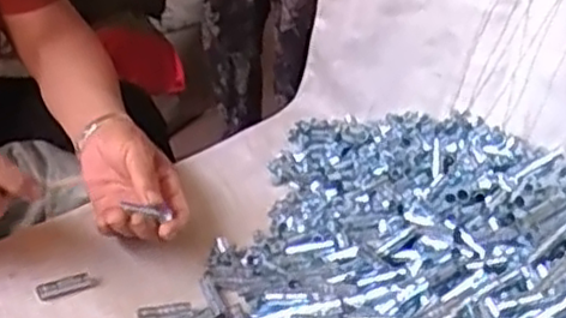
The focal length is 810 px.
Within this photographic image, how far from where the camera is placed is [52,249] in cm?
64.7

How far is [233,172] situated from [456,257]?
246mm

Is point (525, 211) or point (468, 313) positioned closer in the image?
point (468, 313)

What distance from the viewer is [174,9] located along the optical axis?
243.1 cm

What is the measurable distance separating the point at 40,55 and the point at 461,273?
0.50 m

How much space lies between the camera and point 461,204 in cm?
65.5

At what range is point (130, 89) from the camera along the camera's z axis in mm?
982

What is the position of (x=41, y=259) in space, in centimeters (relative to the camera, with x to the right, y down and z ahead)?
(-19.2, 8.0, 63.6)

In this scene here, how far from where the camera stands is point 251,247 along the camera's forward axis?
682 millimetres

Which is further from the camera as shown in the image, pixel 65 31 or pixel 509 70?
pixel 65 31

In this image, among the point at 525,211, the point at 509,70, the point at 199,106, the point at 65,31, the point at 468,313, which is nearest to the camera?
the point at 468,313

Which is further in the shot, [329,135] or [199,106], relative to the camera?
[199,106]

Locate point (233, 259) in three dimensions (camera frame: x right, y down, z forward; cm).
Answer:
(-4.1, 8.3, 66.6)

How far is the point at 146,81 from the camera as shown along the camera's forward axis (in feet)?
6.19

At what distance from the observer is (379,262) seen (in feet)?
2.13

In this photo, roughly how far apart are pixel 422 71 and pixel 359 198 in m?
0.14

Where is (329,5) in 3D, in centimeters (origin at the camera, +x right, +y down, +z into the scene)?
(4.5, -15.0, 79.6)

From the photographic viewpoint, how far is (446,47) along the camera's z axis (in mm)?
725

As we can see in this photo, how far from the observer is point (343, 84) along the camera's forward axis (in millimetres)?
822

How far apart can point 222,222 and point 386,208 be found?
5.59 inches

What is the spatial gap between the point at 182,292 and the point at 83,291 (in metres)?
0.08

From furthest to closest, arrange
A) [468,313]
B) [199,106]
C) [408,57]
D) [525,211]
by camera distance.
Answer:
[199,106]
[408,57]
[525,211]
[468,313]

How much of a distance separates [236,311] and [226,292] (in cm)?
2.5
